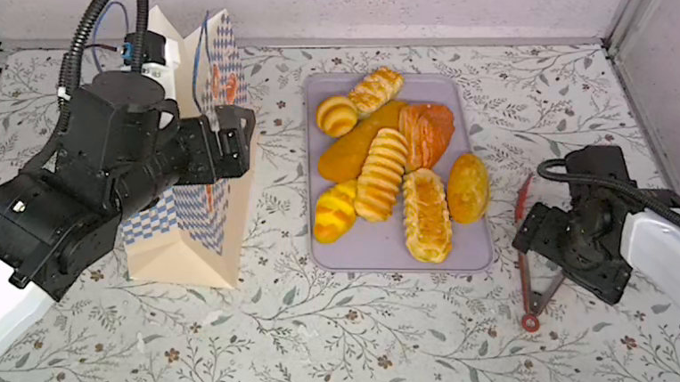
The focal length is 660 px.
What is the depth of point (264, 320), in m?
0.906
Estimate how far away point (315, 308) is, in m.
0.916
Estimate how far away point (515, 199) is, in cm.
102.3
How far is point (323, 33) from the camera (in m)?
1.274
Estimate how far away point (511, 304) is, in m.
0.917
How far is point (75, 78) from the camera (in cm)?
49.0
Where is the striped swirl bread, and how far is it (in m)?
(376, 194), 0.972 m
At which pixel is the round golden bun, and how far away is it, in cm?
(469, 181), 98.9 cm
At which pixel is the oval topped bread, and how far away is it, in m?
(428, 224), 0.950 m
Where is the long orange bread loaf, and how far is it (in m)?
(343, 161), 1.022 m
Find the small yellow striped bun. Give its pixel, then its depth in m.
(336, 209), 0.977 m
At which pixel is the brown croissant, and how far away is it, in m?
(429, 128), 1.034 m
